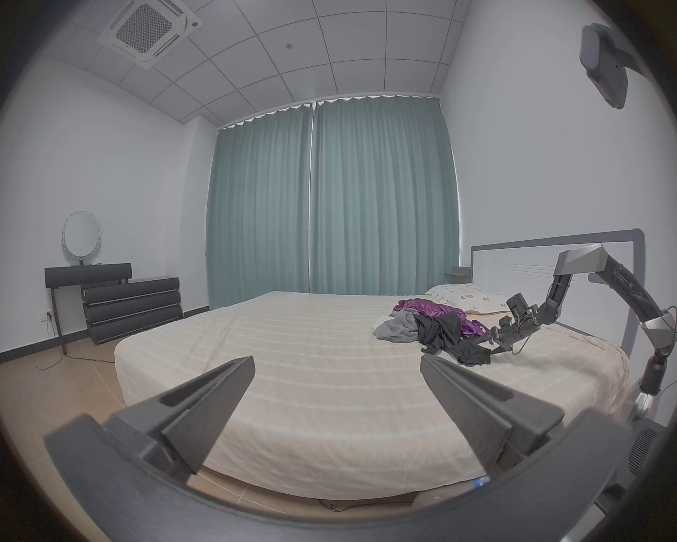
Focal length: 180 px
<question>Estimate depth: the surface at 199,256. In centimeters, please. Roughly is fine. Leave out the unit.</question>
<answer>220</answer>
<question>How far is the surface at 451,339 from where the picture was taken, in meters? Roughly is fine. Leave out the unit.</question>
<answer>0.58</answer>
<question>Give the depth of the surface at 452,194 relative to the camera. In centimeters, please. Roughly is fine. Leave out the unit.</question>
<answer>176</answer>
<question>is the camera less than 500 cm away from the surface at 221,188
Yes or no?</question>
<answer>yes</answer>
